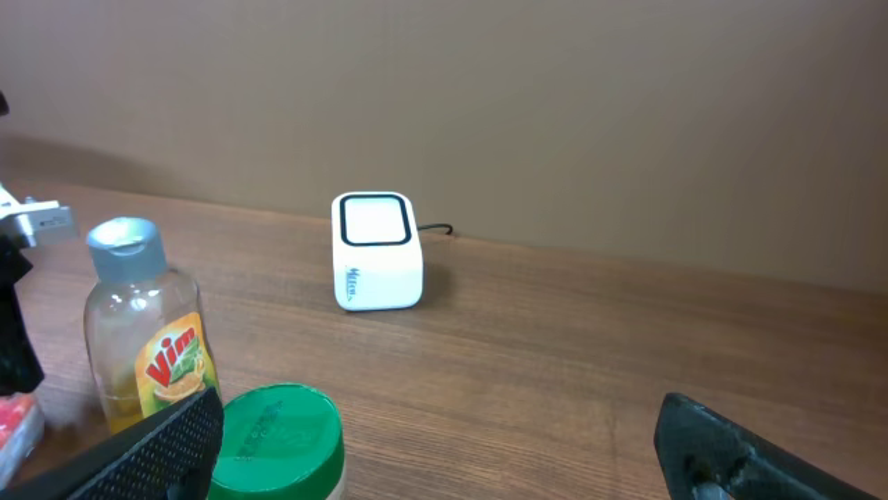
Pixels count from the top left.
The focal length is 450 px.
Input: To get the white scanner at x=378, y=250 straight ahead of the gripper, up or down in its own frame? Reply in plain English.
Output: In the gripper's frame, pointing straight at the white scanner at x=378, y=250 requires the gripper to move down.
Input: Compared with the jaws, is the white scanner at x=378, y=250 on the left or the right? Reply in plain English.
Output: Relative to the gripper, the white scanner at x=378, y=250 is on the left.
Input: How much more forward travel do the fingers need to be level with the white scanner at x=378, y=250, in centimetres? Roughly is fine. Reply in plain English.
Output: The forward offset of the white scanner at x=378, y=250 from the gripper's fingertips along the approach axis is 33cm.
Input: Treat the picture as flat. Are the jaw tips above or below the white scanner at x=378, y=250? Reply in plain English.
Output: The jaw tips appear below the white scanner at x=378, y=250 in the picture.
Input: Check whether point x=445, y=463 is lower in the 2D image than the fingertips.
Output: Yes.
